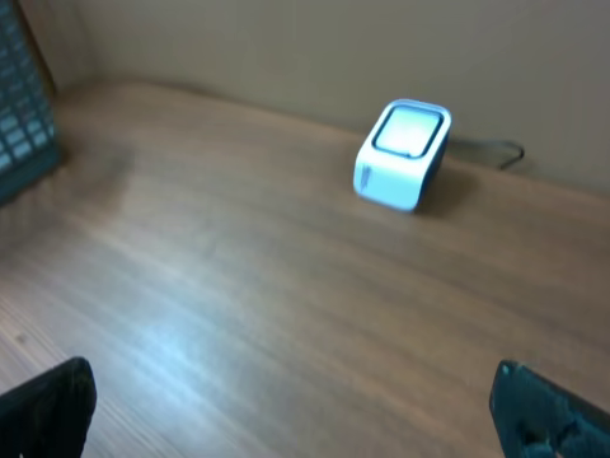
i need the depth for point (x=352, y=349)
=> 0.387 m
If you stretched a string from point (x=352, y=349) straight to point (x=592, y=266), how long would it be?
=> 0.272 m
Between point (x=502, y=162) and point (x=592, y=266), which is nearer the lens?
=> point (x=592, y=266)
